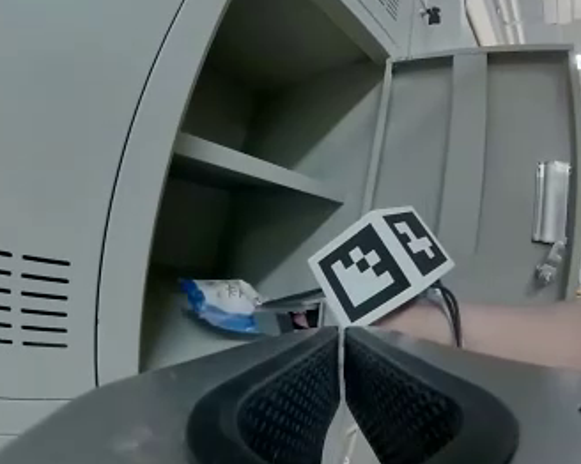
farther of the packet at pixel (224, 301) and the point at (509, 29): The point at (509, 29).
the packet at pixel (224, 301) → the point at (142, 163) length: 17 centimeters.
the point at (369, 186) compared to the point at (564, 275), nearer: The point at (564, 275).
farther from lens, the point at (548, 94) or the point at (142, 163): The point at (548, 94).
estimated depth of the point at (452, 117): 26 centimeters.
